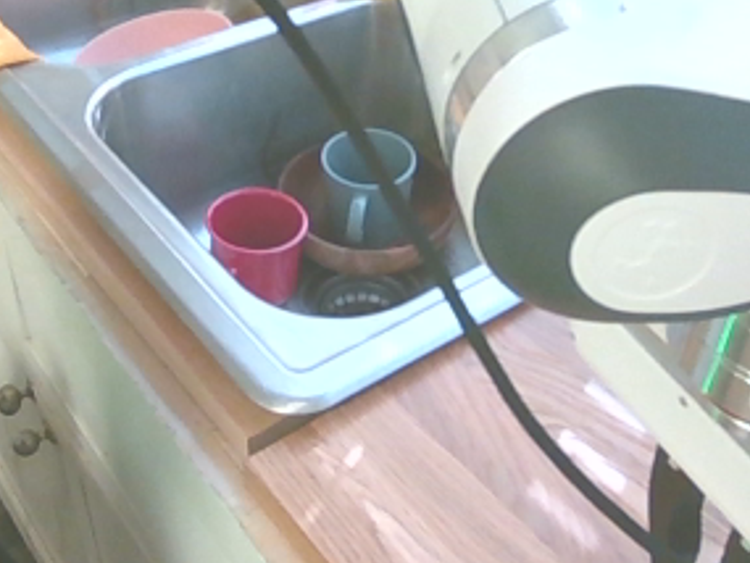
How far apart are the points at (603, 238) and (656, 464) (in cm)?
22.7
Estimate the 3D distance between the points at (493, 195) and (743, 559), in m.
0.238
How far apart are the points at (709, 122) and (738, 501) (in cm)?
20.8
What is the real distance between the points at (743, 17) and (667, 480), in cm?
25.9
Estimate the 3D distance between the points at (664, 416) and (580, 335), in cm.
5.9
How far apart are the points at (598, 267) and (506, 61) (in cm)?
6.6
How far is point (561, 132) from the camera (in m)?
0.282
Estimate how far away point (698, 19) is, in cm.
28.8
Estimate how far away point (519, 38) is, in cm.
31.2
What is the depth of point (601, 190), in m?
0.278
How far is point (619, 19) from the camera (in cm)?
29.8
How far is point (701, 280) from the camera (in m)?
0.296
